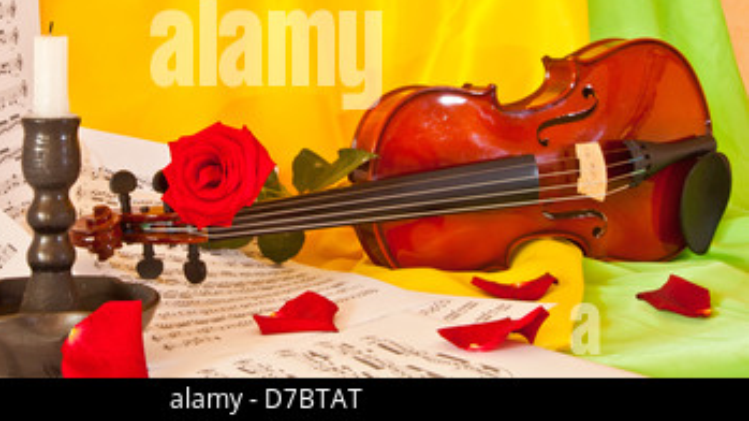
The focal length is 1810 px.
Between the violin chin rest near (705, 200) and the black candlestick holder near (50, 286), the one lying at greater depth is the violin chin rest.
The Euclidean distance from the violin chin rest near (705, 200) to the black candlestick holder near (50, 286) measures 0.64 meters.
